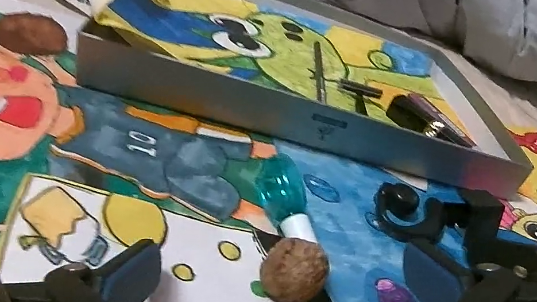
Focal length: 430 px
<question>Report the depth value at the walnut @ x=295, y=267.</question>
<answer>Depth: 170 millimetres.</answer>
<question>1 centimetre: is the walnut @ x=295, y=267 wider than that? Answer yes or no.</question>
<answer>yes</answer>
